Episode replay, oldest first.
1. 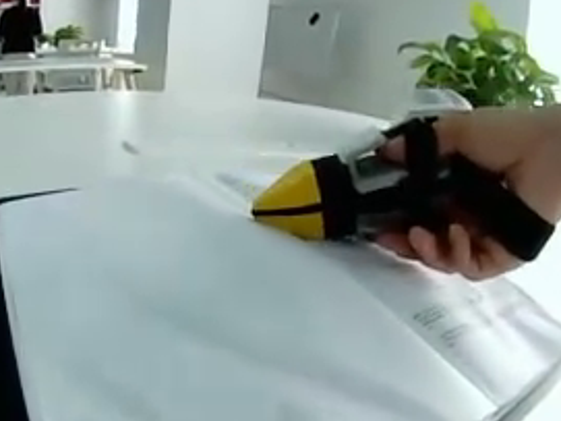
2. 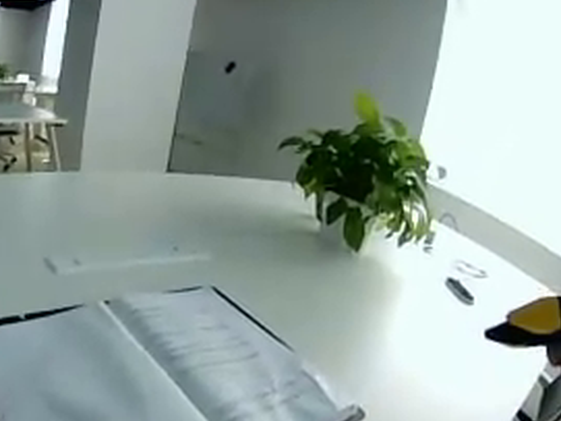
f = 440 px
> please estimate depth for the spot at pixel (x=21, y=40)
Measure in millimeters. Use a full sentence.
Judging by eye, the spot at pixel (x=21, y=40) is 6081 mm from the camera.
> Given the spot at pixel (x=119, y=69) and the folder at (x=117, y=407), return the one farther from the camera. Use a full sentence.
Ranking the spot at pixel (x=119, y=69) and the folder at (x=117, y=407) by depth, the farther comes out as the spot at pixel (x=119, y=69).
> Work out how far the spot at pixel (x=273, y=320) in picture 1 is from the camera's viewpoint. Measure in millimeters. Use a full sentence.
The camera's distance to the spot at pixel (x=273, y=320) in picture 1 comes out to 204 mm.
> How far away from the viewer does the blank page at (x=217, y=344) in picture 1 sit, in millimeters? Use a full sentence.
The camera is separated from the blank page at (x=217, y=344) in picture 1 by 180 mm.
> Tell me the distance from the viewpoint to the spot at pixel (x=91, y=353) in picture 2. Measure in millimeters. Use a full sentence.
The estimated depth of the spot at pixel (x=91, y=353) in picture 2 from the camera is 418 mm.
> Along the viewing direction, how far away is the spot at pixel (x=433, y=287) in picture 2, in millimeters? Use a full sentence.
The camera depth at the spot at pixel (x=433, y=287) in picture 2 is 1064 mm.
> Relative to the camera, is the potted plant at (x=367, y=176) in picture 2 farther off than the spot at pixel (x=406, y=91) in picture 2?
Nope
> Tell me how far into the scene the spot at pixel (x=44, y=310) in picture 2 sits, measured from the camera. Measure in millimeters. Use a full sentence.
The photo places the spot at pixel (x=44, y=310) in picture 2 at a depth of 480 mm.
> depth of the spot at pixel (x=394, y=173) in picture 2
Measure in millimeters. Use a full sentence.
The spot at pixel (x=394, y=173) in picture 2 lies at roughly 1018 mm from the camera.
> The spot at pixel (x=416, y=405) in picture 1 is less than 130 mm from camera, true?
Nope
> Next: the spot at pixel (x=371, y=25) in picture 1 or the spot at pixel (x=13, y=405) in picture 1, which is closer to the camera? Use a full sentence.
Between the spot at pixel (x=371, y=25) in picture 1 and the spot at pixel (x=13, y=405) in picture 1, the one that comes first in depth is the spot at pixel (x=13, y=405) in picture 1.
